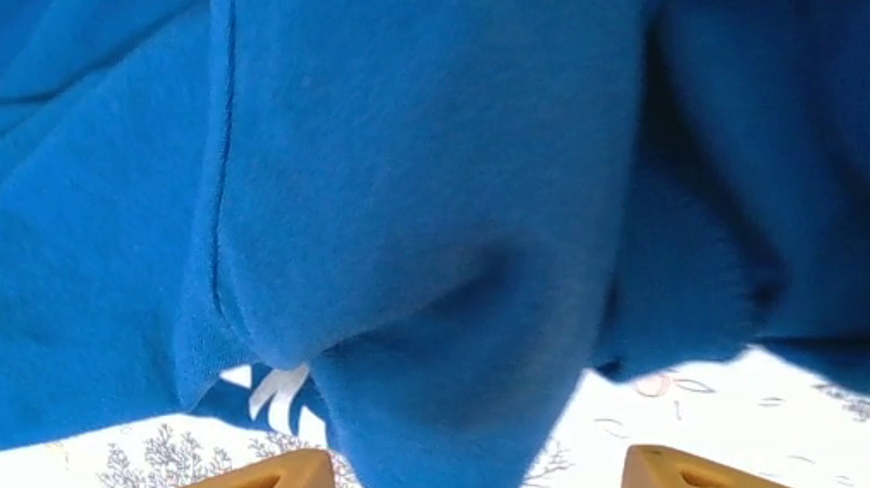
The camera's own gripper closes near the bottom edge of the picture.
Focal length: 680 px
Operator: What is the depth gap between the gripper fingertips and the blue cloth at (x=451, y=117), along the approach direction only in cm?
Robot: Around 1.9 cm
Operator: What two moves in the plane normal to the approach direction would put the TCP in line with the blue cloth in cm?
Robot: Left by 0.4 cm and up by 4.6 cm
